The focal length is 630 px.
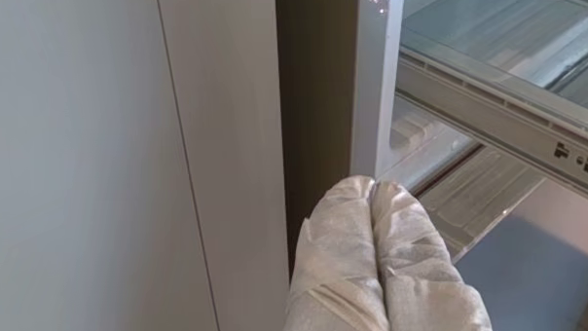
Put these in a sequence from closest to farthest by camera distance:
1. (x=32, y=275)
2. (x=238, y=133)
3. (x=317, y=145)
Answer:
(x=32, y=275) < (x=238, y=133) < (x=317, y=145)

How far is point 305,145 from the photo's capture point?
0.413 metres

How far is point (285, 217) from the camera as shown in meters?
0.457

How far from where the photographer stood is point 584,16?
0.616m

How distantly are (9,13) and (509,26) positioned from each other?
1.448 ft

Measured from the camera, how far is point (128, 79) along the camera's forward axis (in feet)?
0.909

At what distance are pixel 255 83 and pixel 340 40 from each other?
0.181 ft

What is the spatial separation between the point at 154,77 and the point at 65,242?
8.5cm

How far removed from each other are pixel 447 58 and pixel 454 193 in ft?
0.356

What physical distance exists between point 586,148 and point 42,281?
11.94 inches

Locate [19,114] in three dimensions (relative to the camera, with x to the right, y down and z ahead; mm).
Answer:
(-104, -19, 248)

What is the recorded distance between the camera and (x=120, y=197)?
302 mm

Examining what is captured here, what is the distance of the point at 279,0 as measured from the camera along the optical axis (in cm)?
35.8

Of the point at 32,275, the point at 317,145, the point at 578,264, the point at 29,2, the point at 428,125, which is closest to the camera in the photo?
the point at 29,2

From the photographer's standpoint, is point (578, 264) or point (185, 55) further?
point (578, 264)

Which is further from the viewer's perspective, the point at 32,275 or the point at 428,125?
the point at 428,125

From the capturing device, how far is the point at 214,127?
1.079ft

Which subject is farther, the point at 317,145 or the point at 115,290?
the point at 317,145

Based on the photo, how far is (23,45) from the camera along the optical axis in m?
0.237

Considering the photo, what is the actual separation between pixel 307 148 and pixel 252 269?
0.087 m

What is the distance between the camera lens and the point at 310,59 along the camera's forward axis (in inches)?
14.64

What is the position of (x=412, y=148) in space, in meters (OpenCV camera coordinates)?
(0.087, -0.013, 0.472)

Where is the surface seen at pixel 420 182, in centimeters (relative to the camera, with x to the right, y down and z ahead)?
(9.8, 1.3, 49.8)
